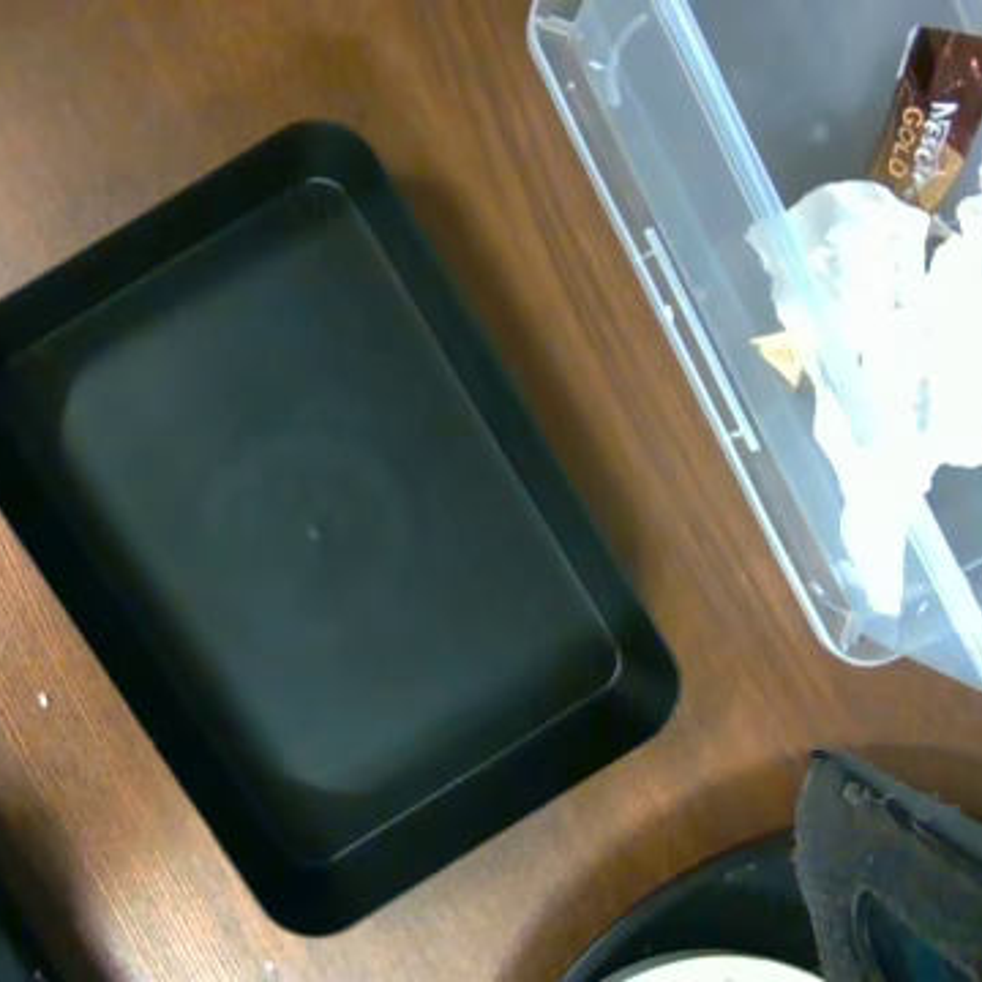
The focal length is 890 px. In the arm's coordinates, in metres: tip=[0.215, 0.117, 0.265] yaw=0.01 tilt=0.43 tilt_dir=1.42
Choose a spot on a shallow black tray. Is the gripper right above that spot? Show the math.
Shallow black tray: pixel (315, 519)
Where the gripper would land: (320, 552)
Error right in the image: about -0.003 m
Error up in the image: about 0.014 m
Image right, in the arm's axes = (cos(yaw), sin(yaw)) = (cos(0.01), sin(0.01)) = (1.000, 0.010)
Image up, in the arm's axes = (-sin(yaw), cos(yaw)) = (-0.010, 1.000)
Move = error right * image right + error up * image up = -0.003 * (1.000, 0.010) + 0.014 * (-0.010, 1.000) = (-0.003, 0.014) m
Goal = tip + move = (0.215, 0.117) + (-0.003, 0.014) = (0.212, 0.131) m
Length of the move = sqrt((-0.003)^2 + 0.014^2) = 0.014 m
Lined up (within 0.02 m)? 0.014 < 0.02, so yes
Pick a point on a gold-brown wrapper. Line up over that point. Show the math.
Gold-brown wrapper: pixel (939, 102)
Where the gripper would land: (320, 552)
Error right in the image: about 0.249 m
Error up in the image: about 0.187 m
Image right, in the arm's axes = (cos(yaw), sin(yaw)) = (cos(0.01), sin(0.01)) = (1.000, 0.010)
Image up, in the arm's axes = (-sin(yaw), cos(yaw)) = (-0.010, 1.000)
Move = error right * image right + error up * image up = 0.249 * (1.000, 0.010) + 0.187 * (-0.010, 1.000) = (0.247, 0.189) m
Goal = tip + move = (0.215, 0.117) + (0.247, 0.189) = (0.462, 0.306) m
Length of the move = sqrt(0.247^2 + 0.189^2) = 0.311 m
Lined up before moving (within 0.02 m)? 0.311 >= 0.02, so no
